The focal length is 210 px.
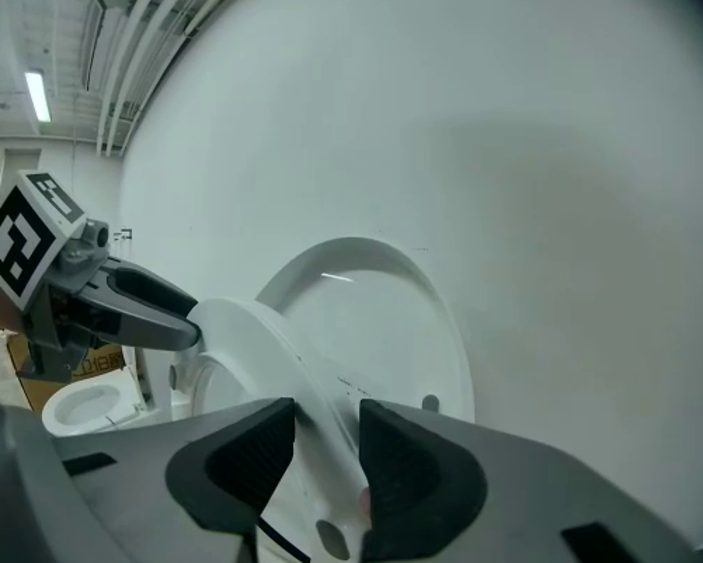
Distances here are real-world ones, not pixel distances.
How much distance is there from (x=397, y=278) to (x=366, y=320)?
0.072 meters

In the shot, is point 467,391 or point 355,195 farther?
point 355,195

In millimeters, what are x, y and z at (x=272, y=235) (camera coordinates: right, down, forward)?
(-172, -105, 448)

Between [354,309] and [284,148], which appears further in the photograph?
[284,148]

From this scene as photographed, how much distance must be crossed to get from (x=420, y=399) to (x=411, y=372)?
0.035 metres

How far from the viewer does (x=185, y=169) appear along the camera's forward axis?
0.693 metres

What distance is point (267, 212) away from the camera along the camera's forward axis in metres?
0.456

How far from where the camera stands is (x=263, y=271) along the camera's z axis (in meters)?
0.463

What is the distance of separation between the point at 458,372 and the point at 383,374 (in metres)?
0.095

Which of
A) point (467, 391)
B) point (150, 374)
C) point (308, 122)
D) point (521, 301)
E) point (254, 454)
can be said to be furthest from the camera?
point (150, 374)

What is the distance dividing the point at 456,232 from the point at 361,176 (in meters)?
0.181

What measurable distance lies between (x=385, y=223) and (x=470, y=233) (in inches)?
4.99

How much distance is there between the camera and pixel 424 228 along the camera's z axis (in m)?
0.306

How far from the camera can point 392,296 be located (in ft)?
0.935

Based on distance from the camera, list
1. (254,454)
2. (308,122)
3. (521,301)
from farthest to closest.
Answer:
(308,122)
(521,301)
(254,454)

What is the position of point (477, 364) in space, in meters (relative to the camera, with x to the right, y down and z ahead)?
(0.182, 0.114, 0.270)

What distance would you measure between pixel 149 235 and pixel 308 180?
50.25 inches

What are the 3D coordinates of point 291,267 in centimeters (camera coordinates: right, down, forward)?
(-9.3, -2.3, 32.1)

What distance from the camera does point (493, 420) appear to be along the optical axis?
254mm

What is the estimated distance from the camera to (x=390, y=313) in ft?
0.924

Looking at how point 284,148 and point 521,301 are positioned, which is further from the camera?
point 284,148

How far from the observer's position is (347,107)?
14.05 inches

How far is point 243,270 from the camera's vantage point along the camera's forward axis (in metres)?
0.498
